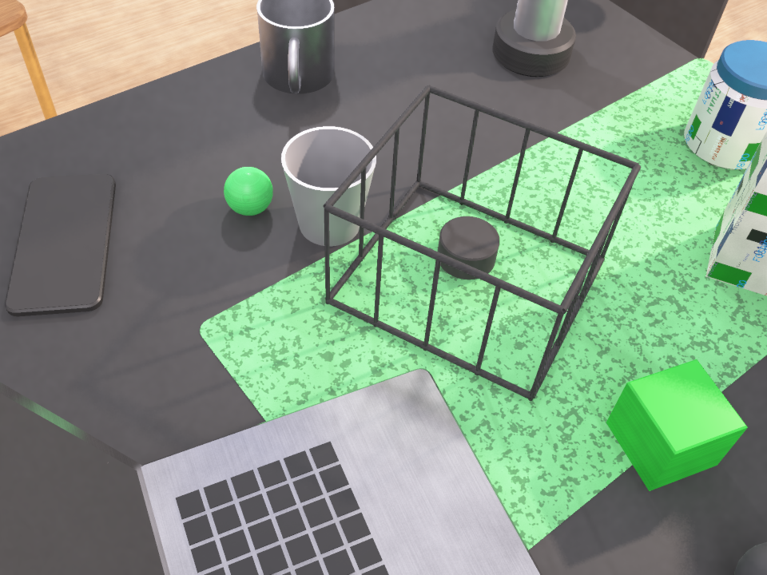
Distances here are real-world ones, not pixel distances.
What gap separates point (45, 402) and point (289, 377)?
0.18 meters

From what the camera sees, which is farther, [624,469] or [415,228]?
[415,228]

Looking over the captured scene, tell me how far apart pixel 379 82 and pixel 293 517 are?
49.0 centimetres

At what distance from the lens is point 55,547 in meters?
0.40

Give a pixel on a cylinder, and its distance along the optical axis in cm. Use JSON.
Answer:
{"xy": [469, 244], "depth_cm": 67.4}

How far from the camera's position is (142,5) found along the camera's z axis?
97.13 inches

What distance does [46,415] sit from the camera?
0.46 metres

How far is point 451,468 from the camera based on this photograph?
56.2 cm

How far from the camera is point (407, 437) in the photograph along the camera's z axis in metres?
0.58

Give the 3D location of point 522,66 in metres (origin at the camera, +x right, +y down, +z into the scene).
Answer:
(0.148, -0.235, 0.858)

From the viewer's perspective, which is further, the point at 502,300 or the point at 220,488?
the point at 502,300

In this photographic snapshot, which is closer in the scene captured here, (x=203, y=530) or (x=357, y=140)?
(x=203, y=530)

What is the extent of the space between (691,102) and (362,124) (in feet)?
1.15

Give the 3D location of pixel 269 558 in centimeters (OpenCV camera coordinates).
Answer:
(-7.3, 17.4, 51.6)

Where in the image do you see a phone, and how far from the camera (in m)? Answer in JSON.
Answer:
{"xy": [62, 246], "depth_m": 0.679}

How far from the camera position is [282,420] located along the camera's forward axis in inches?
22.83

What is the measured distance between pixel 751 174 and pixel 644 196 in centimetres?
12.0

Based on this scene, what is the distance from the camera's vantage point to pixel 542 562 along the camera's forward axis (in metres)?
0.54

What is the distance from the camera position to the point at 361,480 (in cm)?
55.3
